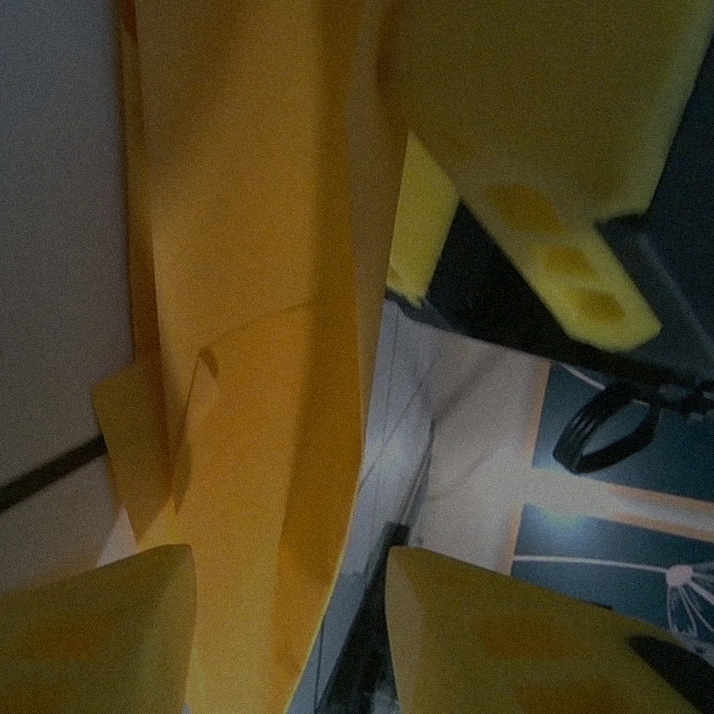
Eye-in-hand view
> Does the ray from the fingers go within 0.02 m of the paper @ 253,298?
no
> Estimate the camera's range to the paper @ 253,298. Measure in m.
0.095 m
